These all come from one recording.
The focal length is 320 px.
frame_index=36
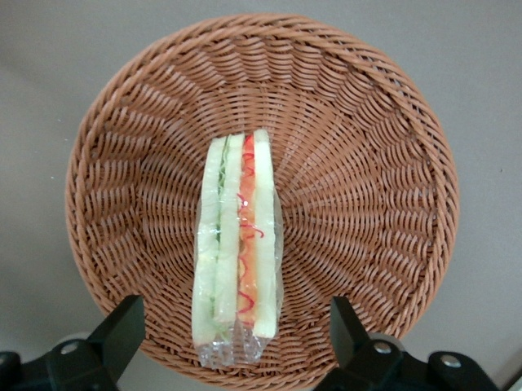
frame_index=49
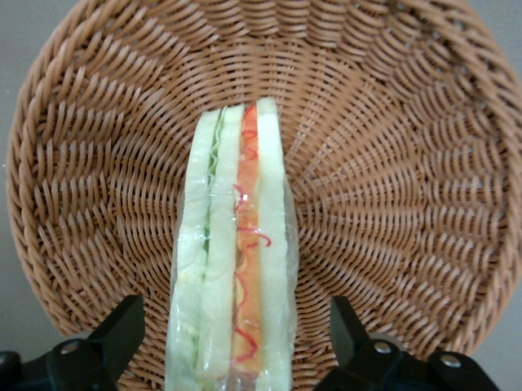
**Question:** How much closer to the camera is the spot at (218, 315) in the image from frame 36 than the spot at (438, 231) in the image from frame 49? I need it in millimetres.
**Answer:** 33 millimetres

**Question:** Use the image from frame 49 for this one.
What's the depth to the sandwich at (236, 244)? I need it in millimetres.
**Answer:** 136 millimetres

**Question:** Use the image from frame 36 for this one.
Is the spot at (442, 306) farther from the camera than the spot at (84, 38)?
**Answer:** yes

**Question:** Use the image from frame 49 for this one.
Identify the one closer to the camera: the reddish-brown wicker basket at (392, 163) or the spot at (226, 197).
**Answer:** the spot at (226, 197)

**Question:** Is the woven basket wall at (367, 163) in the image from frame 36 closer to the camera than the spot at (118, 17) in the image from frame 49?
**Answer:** no

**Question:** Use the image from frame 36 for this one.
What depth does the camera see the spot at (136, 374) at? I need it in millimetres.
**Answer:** 332 millimetres

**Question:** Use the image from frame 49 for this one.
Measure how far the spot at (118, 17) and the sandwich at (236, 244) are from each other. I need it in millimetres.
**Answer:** 130 millimetres

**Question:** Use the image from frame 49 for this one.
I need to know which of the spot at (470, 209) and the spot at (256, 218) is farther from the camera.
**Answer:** the spot at (470, 209)

